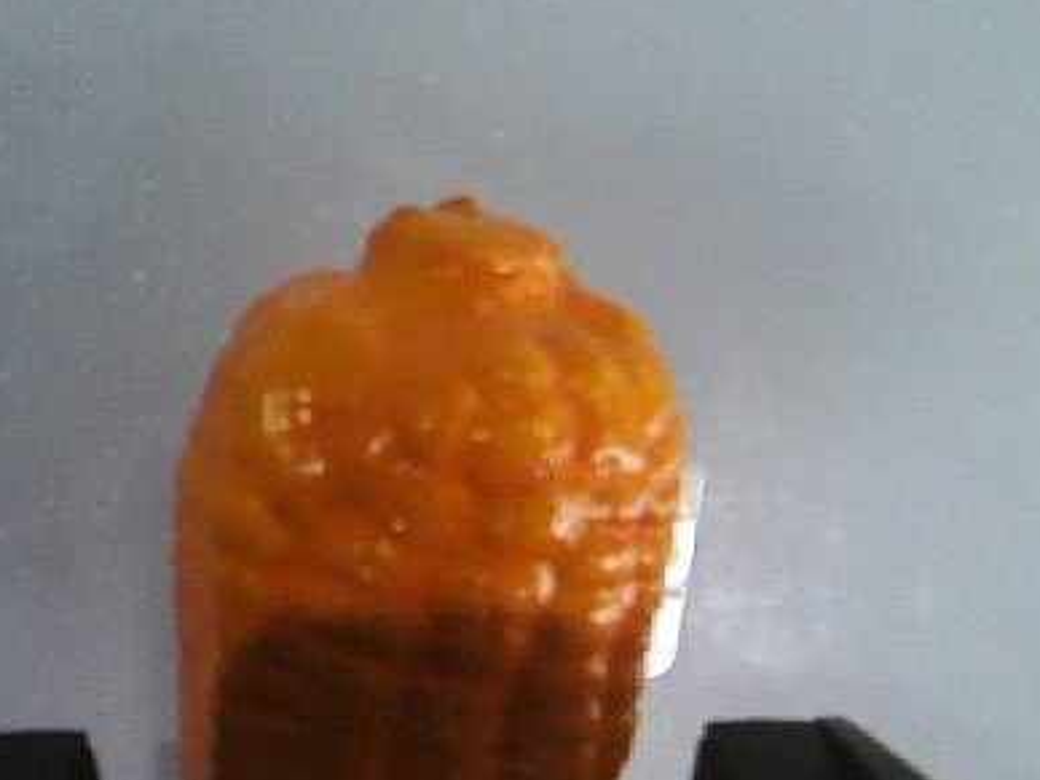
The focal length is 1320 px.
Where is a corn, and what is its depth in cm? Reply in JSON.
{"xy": [432, 462], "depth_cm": 10.6}
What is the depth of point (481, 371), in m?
0.107
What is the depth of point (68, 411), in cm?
15.0
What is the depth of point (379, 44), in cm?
13.9
